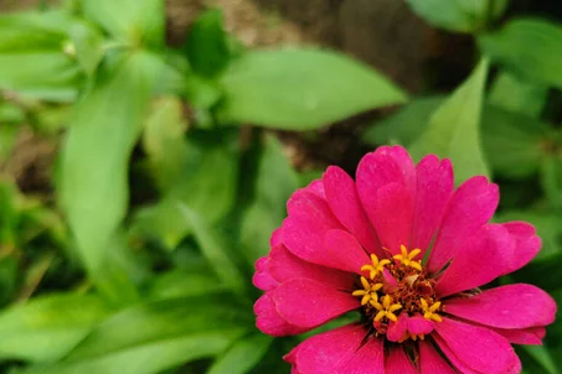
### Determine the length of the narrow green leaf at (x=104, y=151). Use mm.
About 74 millimetres

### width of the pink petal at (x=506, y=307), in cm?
About 0.9 centimetres

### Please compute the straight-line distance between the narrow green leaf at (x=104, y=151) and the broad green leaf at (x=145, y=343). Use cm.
About 6.0 centimetres

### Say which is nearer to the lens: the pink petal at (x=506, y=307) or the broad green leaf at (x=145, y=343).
The pink petal

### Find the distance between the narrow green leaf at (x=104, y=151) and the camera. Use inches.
About 11.0 inches

